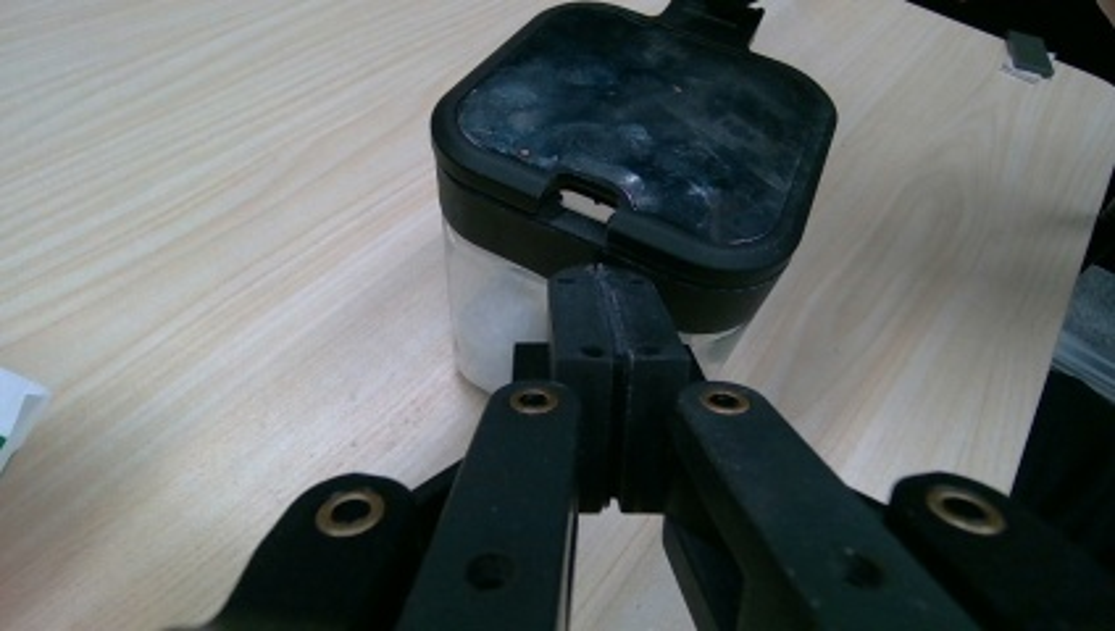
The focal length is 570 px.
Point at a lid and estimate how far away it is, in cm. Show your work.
Pixel: (621, 111)
Edge pixels: (467, 79), (813, 190)
Size in the image = √((813 - 467)² + (190 - 79)²) = 363 px
True size ≈ 7.3 cm
Distance from the camera = focal length · true size / size in the image = 570 · 7.3 / 363 = 11.5 cm
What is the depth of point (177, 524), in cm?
14.5
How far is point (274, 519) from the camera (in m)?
0.148
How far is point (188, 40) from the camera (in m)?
0.267
